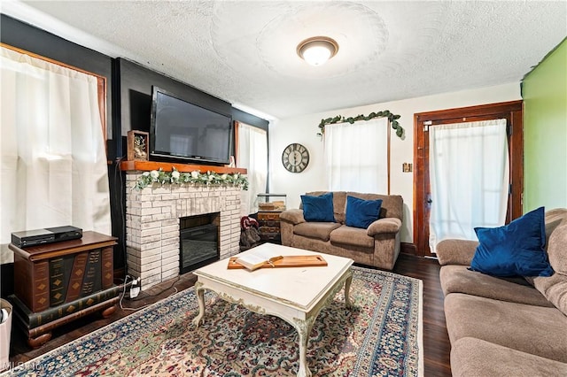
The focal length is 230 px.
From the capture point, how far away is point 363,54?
238 centimetres

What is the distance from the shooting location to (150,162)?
2.50 m

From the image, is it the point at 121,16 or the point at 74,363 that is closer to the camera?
the point at 74,363

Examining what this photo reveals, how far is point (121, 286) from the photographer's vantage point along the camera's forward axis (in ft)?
6.97

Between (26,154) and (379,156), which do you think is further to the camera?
(379,156)

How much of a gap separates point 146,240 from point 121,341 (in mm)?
1033

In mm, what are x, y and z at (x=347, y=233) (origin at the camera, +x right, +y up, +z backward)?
(853, -594, -3092)

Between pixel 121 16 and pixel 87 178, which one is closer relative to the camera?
pixel 121 16

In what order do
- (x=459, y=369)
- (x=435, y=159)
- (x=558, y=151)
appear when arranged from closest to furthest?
1. (x=459, y=369)
2. (x=558, y=151)
3. (x=435, y=159)

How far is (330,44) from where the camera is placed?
6.99ft

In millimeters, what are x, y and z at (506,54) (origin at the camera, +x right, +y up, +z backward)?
(2297, 1384, -2400)

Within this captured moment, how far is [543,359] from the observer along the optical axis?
910 millimetres

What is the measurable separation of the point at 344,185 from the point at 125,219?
10.9ft

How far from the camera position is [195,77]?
3014 millimetres

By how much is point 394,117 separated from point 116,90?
3.85 meters

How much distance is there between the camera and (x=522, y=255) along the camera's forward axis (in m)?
1.61

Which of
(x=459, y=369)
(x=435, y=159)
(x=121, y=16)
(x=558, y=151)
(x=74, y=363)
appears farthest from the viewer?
(x=435, y=159)

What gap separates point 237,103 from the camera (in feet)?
13.1

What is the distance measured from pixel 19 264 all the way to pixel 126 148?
1.34 meters

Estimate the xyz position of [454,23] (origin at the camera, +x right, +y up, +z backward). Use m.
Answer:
(1.41, 1.37, -1.92)

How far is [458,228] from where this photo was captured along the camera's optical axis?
3.40 metres

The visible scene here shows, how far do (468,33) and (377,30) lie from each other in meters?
0.82

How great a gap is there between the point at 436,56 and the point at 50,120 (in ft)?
12.4
